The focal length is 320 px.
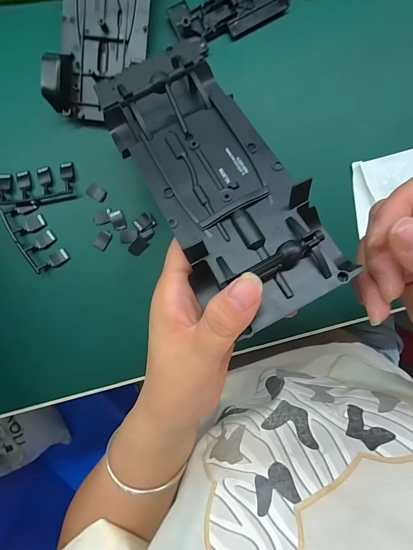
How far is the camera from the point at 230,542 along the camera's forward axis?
6.10 inches

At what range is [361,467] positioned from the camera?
159mm

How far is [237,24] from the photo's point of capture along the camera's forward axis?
0.259m

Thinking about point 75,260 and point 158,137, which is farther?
point 75,260

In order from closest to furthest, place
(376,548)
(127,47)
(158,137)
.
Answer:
(376,548) → (158,137) → (127,47)

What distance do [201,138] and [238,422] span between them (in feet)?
0.568

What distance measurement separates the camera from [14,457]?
949 mm

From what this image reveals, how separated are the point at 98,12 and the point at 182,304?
9.62 inches

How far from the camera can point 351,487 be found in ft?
0.498

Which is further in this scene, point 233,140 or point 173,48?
point 173,48

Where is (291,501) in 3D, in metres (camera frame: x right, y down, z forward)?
(0.042, 0.112, 0.156)

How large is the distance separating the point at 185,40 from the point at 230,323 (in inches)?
9.66

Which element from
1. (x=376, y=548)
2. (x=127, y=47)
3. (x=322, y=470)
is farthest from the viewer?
(x=127, y=47)

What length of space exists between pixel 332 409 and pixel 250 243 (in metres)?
0.114

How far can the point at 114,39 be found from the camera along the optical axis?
0.248 m

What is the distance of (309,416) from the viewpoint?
0.608 ft

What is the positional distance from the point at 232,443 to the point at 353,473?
2.57 inches

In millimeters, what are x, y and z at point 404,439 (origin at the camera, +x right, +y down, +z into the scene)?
(105, 87, 166)

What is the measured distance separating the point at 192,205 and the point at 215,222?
0.016m

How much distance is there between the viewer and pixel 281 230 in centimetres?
15.6

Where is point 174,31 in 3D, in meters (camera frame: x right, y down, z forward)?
(-0.026, -0.197, 0.254)

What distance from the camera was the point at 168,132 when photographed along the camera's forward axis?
0.603 ft

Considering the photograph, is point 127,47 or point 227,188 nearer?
point 227,188
